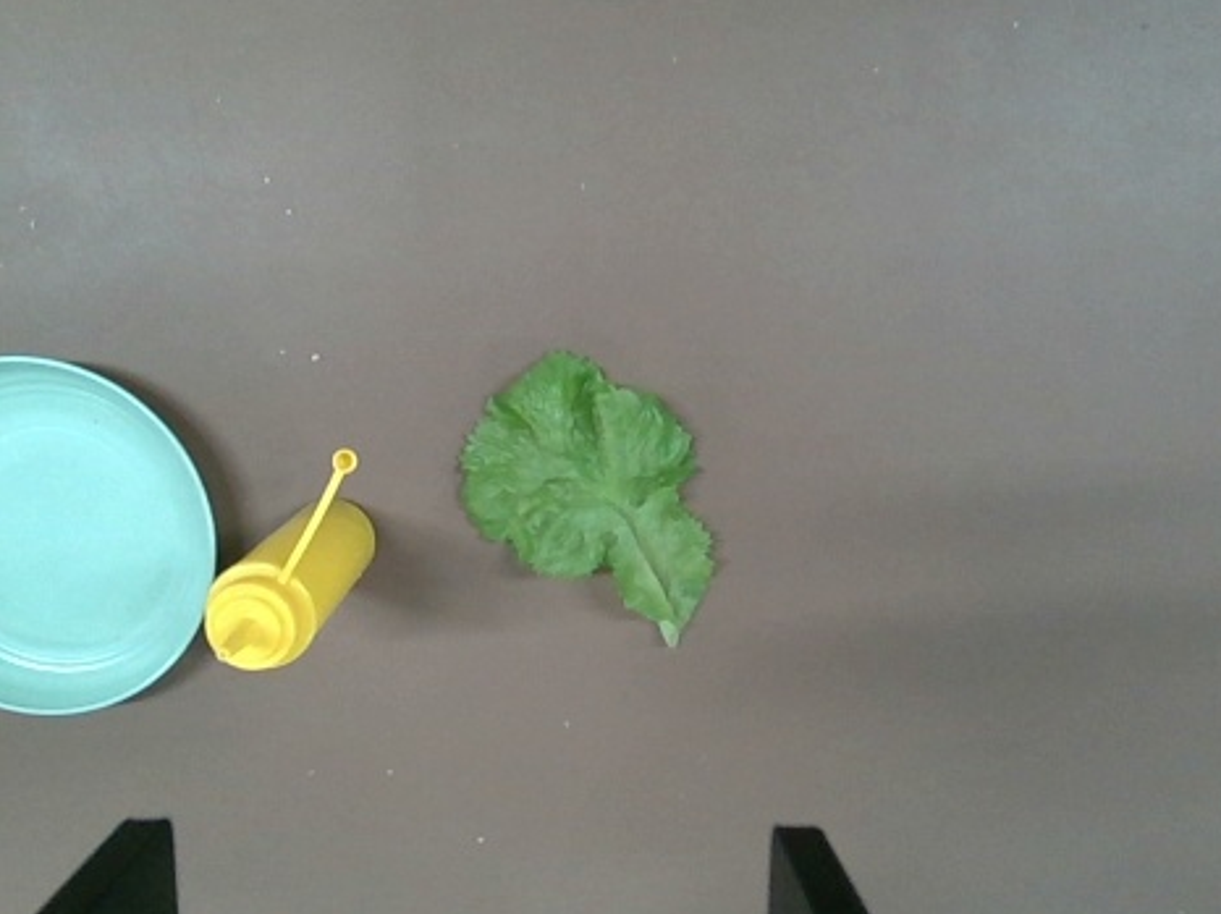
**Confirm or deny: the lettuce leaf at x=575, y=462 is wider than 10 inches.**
No.

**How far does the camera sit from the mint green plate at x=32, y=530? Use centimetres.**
56.1 centimetres.

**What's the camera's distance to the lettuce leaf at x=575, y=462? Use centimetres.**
54.2 centimetres.

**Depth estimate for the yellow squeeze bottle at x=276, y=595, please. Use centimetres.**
41.3 centimetres.

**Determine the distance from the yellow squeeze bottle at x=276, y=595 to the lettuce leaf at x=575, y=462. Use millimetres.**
188 millimetres.

